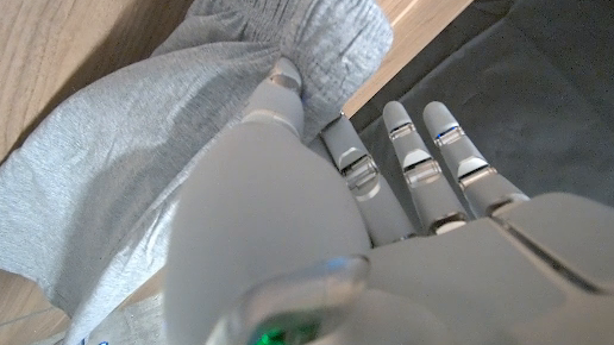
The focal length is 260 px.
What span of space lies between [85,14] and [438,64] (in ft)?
1.94

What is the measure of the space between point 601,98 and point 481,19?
0.25 metres

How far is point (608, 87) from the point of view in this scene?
1.387 feet

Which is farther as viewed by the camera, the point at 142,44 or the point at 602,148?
the point at 602,148

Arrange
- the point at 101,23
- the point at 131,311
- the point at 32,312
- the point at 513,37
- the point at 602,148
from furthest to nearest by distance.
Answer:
the point at 131,311
the point at 32,312
the point at 513,37
the point at 602,148
the point at 101,23

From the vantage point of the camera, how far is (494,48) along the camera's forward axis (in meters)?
0.52

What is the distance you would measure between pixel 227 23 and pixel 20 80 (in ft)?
0.62

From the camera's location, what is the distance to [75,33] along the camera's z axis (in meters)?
0.24

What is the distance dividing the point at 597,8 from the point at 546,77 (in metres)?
0.12

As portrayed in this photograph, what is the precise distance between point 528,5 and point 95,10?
2.245 feet

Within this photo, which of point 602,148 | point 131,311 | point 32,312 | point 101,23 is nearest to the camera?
point 101,23

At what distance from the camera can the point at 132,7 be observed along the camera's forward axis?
24.3cm

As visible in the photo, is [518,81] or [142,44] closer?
[142,44]

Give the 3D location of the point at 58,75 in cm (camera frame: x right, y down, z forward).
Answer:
(-22.3, -8.0, 25.6)

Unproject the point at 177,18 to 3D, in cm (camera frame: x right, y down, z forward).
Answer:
(-12.5, -13.8, 26.9)

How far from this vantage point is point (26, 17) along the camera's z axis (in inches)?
8.43

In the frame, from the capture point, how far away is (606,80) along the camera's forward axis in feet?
1.39

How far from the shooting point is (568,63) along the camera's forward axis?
0.45 m

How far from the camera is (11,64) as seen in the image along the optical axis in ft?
0.76

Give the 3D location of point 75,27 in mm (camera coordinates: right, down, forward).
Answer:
(-190, -110, 234)

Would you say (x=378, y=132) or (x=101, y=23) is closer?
(x=101, y=23)

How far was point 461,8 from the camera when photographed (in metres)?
0.54

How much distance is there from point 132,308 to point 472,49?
1.20m
